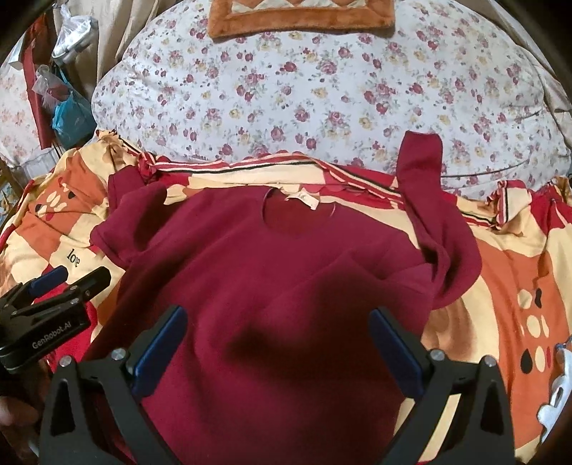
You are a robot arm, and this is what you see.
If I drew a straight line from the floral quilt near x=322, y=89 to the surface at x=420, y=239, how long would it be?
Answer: 304 millimetres
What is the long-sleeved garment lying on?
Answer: It is lying on a patterned bedspread.
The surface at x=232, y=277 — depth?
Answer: 220 millimetres
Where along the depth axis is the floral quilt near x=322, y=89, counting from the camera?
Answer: 320 millimetres
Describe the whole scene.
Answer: A maroon long-sleeved top is spread out on a patterned orange, cream and red cover. Behind it is a pale surface with a pink and purple flower print, and plastic bags hang at the upper left. Black and blue gripper parts reach in from the left and the bottom.
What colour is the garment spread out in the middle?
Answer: Dark red or maroon.
